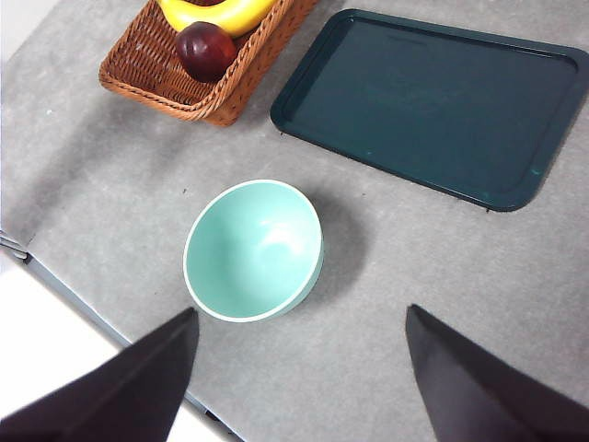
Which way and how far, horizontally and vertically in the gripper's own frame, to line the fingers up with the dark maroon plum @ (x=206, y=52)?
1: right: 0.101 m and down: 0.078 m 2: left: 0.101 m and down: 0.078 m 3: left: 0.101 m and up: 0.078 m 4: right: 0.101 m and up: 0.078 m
3: left: 0.101 m and up: 0.078 m
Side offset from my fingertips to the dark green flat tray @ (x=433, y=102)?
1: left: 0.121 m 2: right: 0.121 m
2: right: 0.121 m
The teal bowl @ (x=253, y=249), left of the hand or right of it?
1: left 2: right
1: left
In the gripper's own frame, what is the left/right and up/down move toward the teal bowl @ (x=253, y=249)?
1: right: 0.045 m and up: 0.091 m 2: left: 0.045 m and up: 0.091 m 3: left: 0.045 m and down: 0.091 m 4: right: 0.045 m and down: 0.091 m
3: left: 0.045 m and down: 0.091 m
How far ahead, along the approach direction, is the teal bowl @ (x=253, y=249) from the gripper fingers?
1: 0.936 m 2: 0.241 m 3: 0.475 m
2: 0.241 m
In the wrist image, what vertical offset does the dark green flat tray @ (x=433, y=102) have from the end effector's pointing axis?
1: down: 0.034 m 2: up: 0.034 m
2: up: 0.034 m
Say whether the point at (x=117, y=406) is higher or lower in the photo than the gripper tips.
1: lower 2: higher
1: lower
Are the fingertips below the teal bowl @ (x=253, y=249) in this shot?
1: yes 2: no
1: yes
